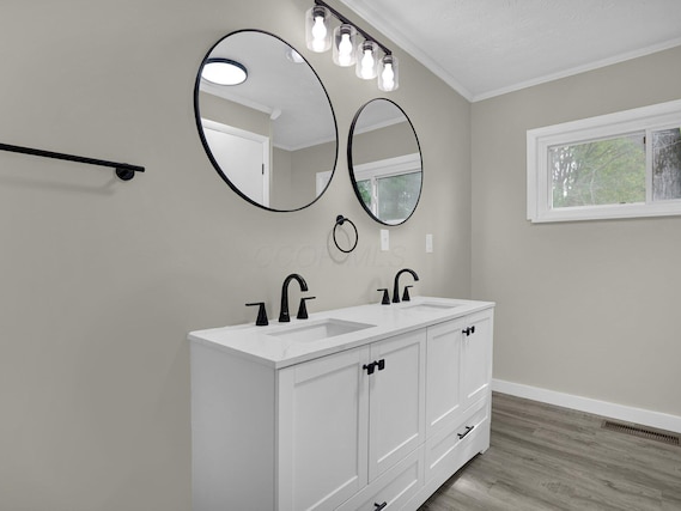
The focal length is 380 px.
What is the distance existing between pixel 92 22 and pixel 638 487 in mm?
2966

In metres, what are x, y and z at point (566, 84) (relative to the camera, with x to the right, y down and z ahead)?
(1.70, -1.29, 2.93)

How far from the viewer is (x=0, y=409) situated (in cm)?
97

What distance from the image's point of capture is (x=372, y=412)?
1.34 meters

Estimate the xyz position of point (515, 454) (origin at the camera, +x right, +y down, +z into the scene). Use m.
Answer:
(0.99, 1.12, 2.19)

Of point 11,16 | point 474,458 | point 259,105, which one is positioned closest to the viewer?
point 11,16

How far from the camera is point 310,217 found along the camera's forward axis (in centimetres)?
185

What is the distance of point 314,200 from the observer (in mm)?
1858

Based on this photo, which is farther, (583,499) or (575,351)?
(575,351)

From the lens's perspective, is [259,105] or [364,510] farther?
[259,105]

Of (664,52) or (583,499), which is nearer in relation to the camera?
(583,499)

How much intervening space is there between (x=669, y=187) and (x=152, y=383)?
3.25 m

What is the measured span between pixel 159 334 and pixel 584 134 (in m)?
3.11

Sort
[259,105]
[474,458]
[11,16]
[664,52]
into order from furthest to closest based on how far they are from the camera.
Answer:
[664,52]
[474,458]
[259,105]
[11,16]

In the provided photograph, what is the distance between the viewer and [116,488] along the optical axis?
118 centimetres

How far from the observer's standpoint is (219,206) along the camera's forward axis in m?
1.46

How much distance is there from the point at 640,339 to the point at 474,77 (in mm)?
2235

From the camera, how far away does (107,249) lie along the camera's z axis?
1167 millimetres

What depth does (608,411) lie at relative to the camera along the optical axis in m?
2.76

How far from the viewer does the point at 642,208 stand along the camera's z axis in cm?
265

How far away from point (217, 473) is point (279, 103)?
1483 mm

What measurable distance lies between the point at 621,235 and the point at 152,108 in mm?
2996

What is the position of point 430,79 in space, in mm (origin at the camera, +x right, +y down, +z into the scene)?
(645, -1272, 2783)
